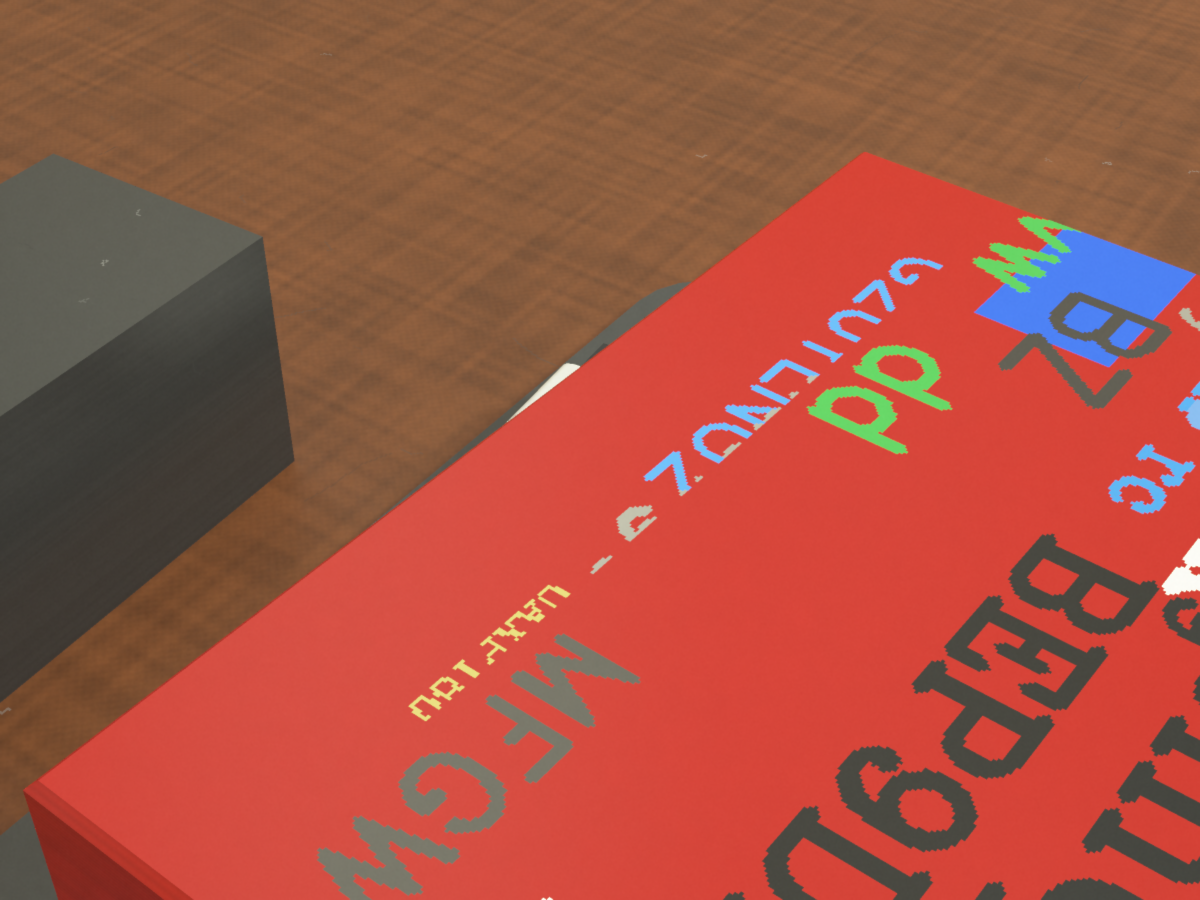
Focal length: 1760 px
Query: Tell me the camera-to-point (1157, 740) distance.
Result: Around 115 millimetres
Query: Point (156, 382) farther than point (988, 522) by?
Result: Around 108 millimetres
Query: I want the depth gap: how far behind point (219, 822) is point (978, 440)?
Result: Around 29 millimetres
